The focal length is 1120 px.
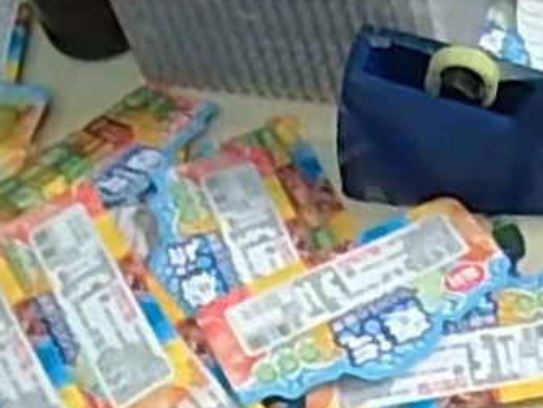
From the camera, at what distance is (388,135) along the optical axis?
1.931ft

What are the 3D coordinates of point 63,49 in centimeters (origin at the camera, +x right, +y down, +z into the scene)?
(-13.0, -9.9, 73.5)

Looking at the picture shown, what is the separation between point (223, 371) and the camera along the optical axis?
53.2 centimetres

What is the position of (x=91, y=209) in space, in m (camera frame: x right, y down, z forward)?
(-0.090, 0.002, 0.589)

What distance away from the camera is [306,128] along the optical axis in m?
0.654

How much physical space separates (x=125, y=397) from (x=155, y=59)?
0.763 feet

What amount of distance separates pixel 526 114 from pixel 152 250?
0.204 metres

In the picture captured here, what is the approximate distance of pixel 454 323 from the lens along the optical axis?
535 millimetres

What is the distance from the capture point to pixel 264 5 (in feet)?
2.004

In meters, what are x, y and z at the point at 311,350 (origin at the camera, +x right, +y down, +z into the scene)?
(0.019, 0.068, 0.529)

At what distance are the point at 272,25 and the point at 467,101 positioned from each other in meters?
0.130

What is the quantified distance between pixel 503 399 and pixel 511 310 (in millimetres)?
48

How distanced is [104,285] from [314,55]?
0.579ft

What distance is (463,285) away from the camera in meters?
0.543

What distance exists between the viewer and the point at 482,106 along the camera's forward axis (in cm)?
55.0

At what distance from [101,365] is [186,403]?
4.3cm

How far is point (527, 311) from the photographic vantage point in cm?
53.3

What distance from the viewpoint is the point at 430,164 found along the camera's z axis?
578 millimetres
